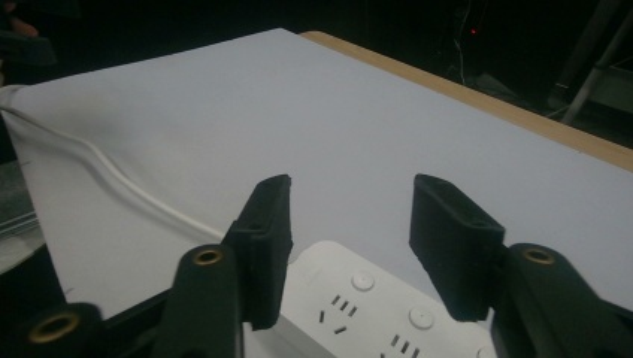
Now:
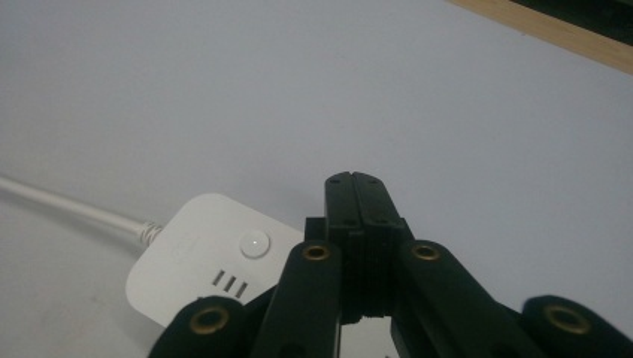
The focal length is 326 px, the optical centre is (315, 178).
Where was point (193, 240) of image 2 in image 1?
[317, 271]
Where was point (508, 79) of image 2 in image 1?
[567, 187]
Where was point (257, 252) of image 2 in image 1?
[364, 287]
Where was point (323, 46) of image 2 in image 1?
[405, 147]
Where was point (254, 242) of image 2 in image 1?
[362, 280]
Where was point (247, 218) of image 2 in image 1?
[355, 262]
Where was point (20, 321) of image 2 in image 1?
hidden
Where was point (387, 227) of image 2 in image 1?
on the gripper
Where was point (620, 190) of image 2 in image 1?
out of view
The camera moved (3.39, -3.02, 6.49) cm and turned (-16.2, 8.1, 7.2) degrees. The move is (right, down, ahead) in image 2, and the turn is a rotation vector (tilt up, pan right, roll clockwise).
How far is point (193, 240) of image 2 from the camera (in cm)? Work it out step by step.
Same point in image 1: (317, 271)
Lens distortion: small
With the camera's turn undone = (317, 271) rotated by (16.2, -8.1, -7.2) degrees = (277, 179)
Disparity in x = 277 - 193 = 84 px
Pixels from centre = 277 - 315 = -38 px
Depth = (focal length * move right - pixels from centre * move ahead) / disparity = (326 * 3.39 - (-38) * 6.49) / 84 = (1105.14 - (-246.62)) / 84 = 1351.76 / 84 = 16.1 cm
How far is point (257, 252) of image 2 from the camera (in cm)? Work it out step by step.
Same point in image 1: (364, 287)
Lens distortion: small
With the camera's turn undone = (364, 287) rotated by (16.2, -8.1, -7.2) degrees = (323, 187)
Disparity in x = 323 - 257 = 66 px
Pixels from centre = 323 - 315 = 8 px
Depth = (focal length * move right - pixels from centre * move ahead) / disparity = (326 * 3.39 - 8 * 6.49) / 66 = (1105.14 - 51.92) / 66 = 1053.22 / 66 = 16.0 cm
